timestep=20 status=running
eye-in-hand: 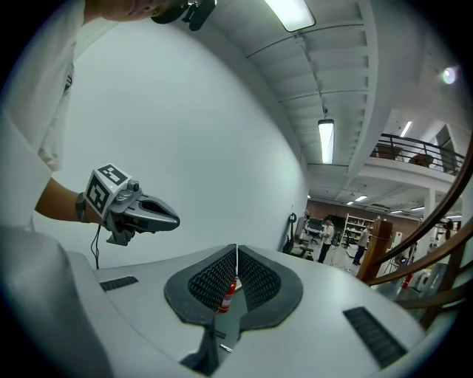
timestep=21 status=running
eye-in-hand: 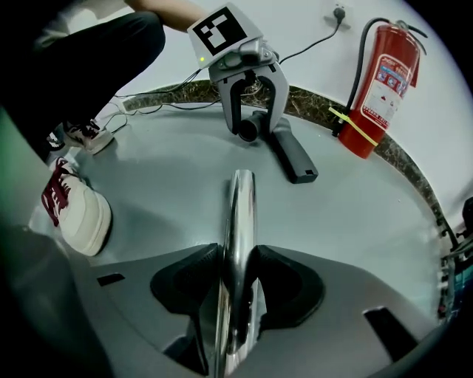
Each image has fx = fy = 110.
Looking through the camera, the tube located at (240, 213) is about 4.3 inches away.
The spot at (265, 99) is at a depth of 13.1 inches.
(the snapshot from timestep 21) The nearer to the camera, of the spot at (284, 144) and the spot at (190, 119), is the spot at (284, 144).
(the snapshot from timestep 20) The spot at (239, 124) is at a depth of 31.6 inches.
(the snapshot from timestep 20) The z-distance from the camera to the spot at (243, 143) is 34.3 inches.
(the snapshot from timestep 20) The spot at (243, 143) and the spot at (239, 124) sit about 6.0 inches from each other.
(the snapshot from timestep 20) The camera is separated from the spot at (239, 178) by 35.2 inches.
